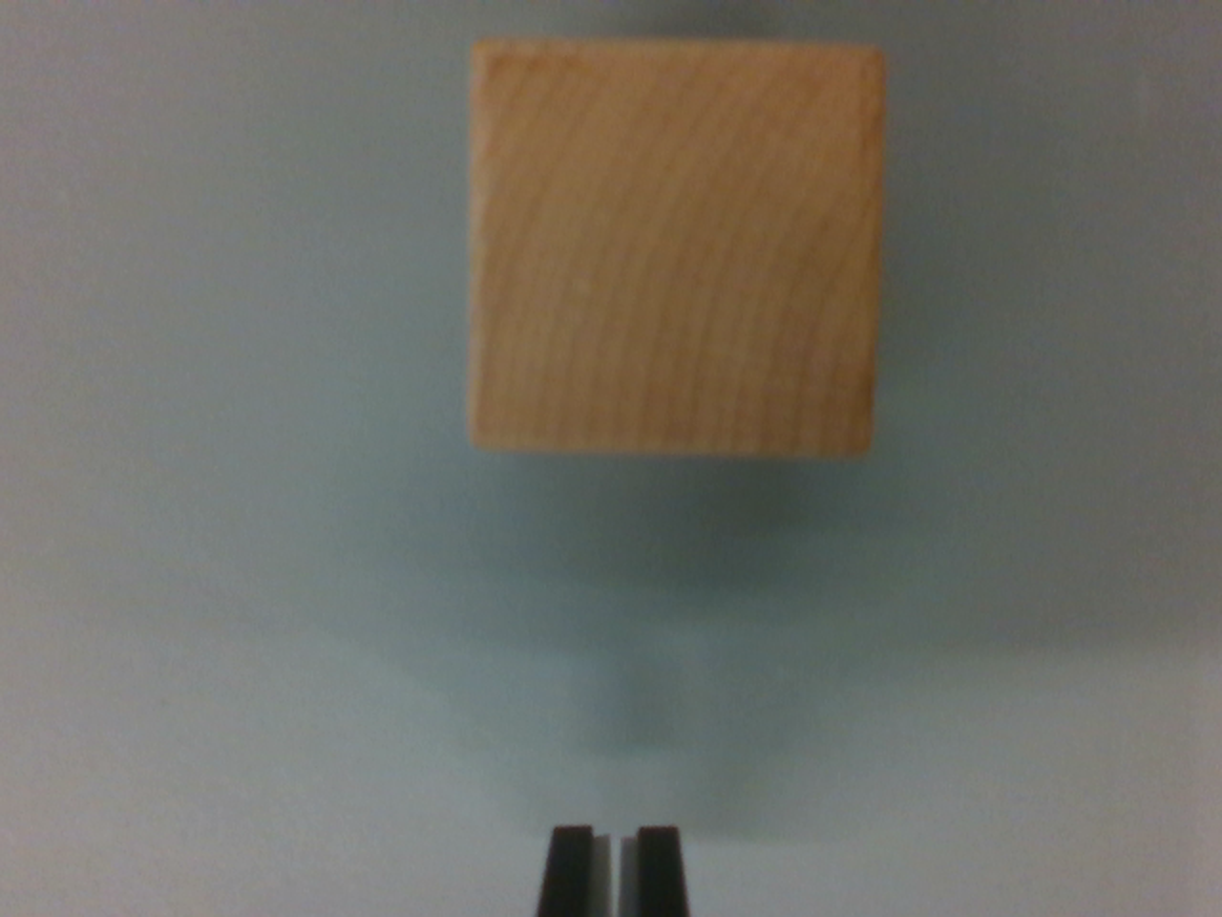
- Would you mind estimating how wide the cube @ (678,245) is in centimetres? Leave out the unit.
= 4.4
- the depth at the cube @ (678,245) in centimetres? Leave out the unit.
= 12.4
